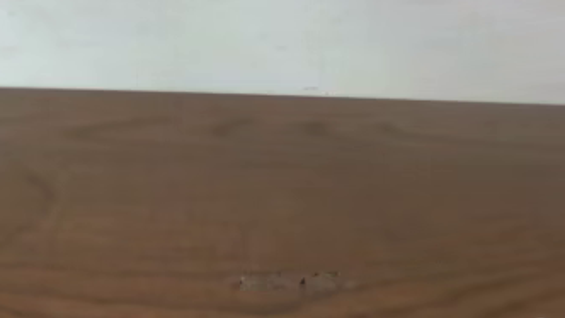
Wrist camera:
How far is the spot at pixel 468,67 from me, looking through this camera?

62.5 cm

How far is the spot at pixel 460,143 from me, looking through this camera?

53.9 cm

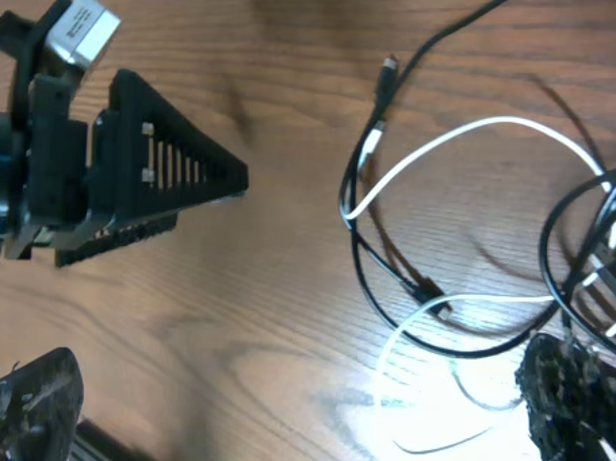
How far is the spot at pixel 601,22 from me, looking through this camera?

23.6 cm

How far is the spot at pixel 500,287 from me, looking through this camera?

27.5 cm

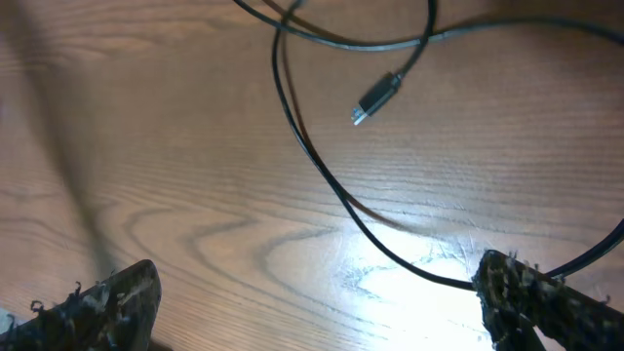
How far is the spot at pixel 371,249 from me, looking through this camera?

25.8 cm

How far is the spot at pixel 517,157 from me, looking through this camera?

20.2 cm

